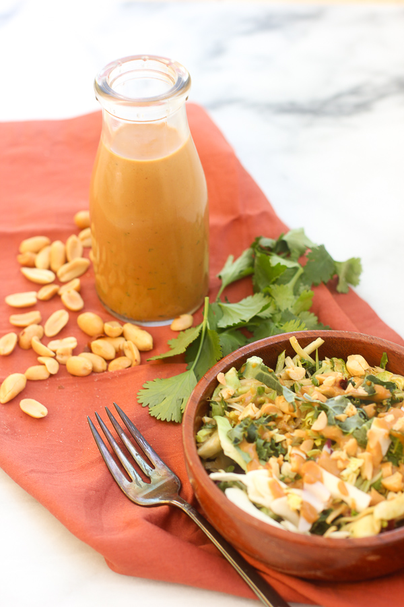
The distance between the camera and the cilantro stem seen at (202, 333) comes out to 51 centimetres.
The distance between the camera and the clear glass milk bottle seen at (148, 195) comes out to 49 centimetres.
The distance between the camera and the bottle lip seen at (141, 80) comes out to 51 centimetres.
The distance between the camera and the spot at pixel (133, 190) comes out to 49 centimetres.
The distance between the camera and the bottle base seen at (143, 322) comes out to 54 centimetres.
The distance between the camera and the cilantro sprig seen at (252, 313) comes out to 52 centimetres.
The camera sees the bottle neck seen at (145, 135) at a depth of 48 centimetres.
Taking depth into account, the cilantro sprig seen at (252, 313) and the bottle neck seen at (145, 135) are 11 centimetres apart.
